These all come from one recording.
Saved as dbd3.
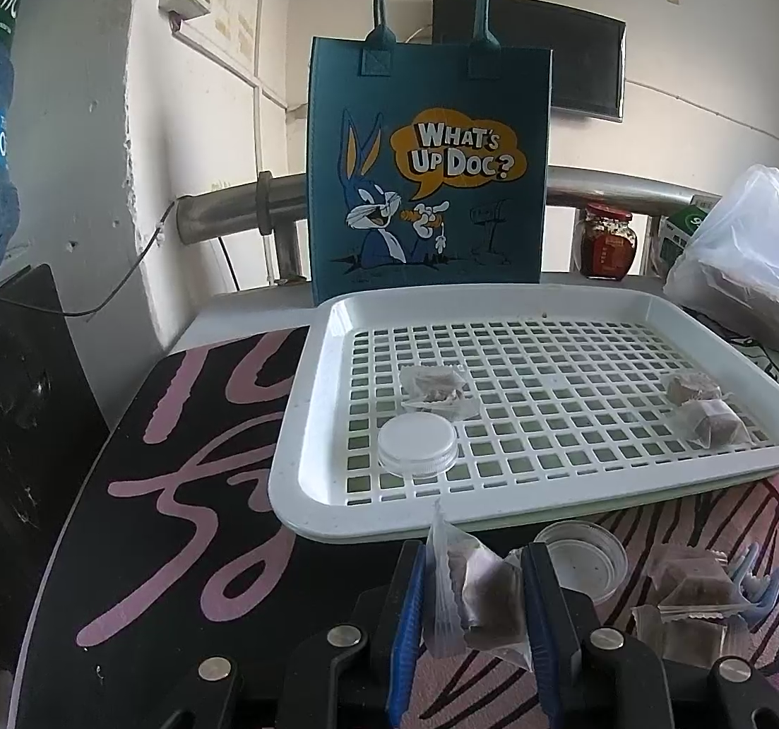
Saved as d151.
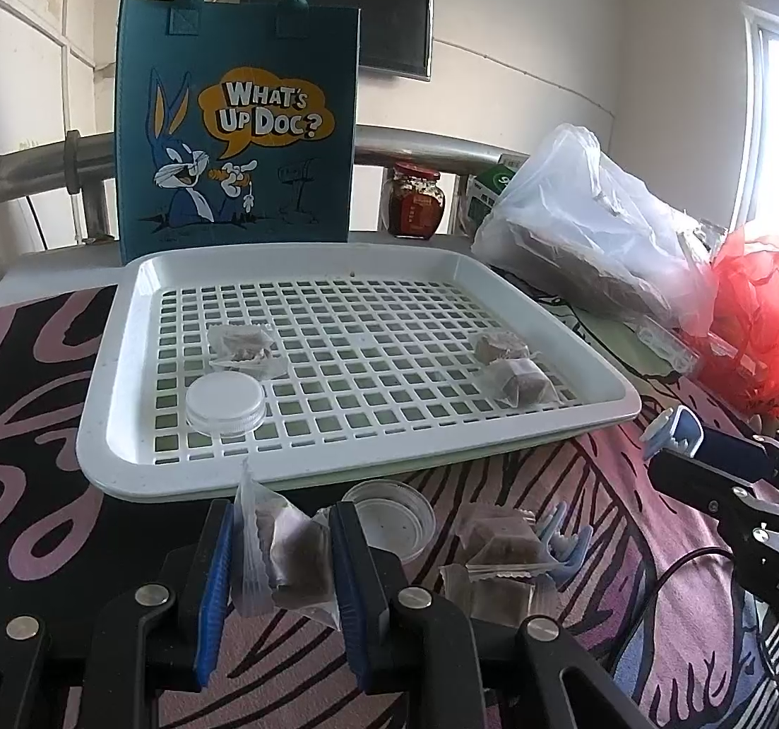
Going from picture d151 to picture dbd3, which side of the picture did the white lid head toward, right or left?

right

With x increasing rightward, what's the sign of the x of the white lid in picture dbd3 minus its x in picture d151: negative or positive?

positive

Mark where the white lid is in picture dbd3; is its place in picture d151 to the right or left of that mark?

left

